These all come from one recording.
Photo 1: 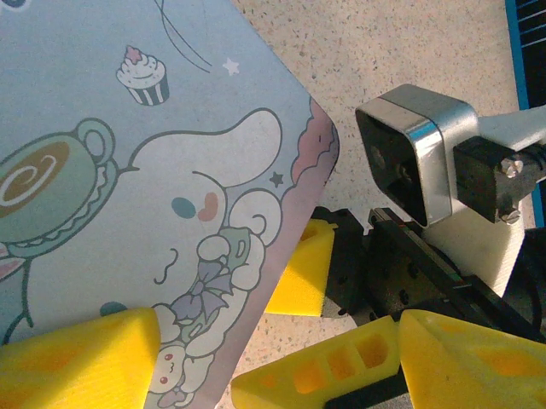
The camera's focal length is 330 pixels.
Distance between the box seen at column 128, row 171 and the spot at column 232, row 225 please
1.5 in
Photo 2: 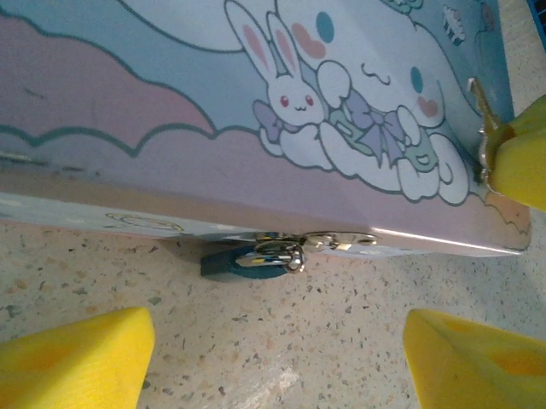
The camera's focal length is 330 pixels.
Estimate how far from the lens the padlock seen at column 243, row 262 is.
4.0 in
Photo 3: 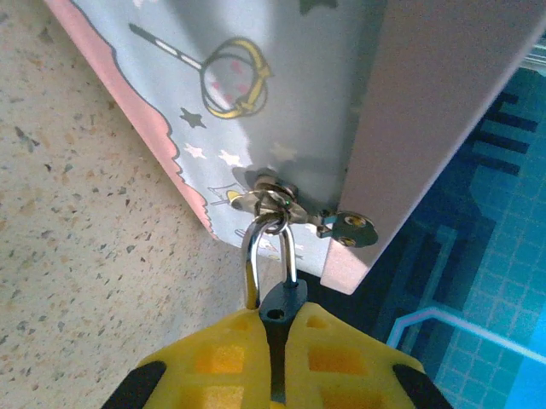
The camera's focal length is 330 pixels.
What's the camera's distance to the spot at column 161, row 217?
5.4 in
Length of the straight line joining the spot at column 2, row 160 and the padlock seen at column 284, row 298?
2.9 in
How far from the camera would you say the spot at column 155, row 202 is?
5.1 in
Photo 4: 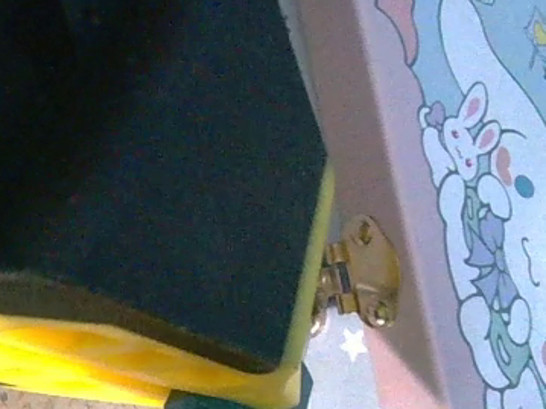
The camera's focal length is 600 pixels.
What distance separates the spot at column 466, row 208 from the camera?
5.3 in
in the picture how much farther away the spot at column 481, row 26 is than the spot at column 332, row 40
1.0 in
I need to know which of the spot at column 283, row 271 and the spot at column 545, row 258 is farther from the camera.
the spot at column 545, row 258
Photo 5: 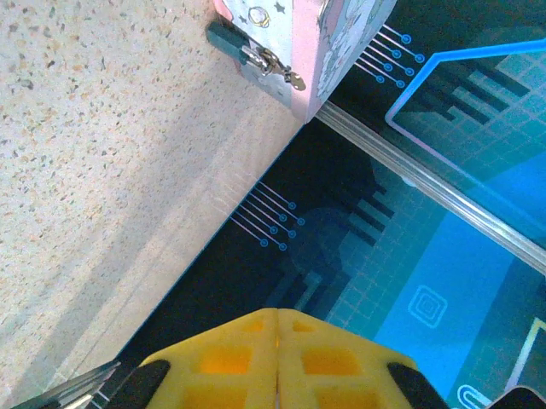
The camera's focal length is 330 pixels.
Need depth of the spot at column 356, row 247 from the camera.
30.4 in
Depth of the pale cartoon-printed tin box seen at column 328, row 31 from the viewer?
6.2 in
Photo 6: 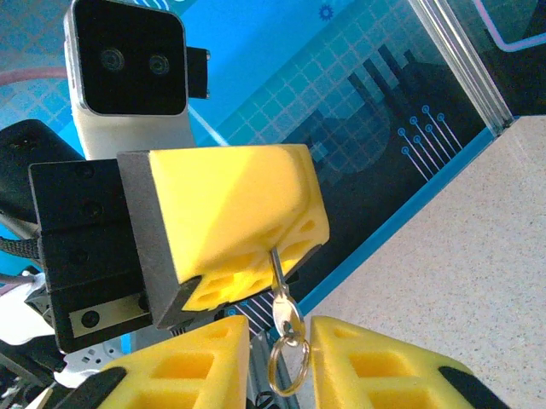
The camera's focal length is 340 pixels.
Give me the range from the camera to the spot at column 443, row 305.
19.4 in
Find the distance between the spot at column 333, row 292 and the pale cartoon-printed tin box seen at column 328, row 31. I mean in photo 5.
25.7 in
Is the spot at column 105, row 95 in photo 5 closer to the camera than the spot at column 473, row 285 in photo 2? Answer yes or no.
yes
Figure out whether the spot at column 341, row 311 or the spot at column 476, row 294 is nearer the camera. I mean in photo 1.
the spot at column 476, row 294
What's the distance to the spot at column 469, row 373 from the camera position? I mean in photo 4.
4.8 in
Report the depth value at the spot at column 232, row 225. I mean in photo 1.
4.4 in
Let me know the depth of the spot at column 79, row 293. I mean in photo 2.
4.1 in
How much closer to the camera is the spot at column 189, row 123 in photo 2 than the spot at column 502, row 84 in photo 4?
4.2 in
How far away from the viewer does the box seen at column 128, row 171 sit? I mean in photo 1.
3.6 in
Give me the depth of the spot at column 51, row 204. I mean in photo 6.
4.5 in
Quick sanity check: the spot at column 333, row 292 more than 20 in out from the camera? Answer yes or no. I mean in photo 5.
yes
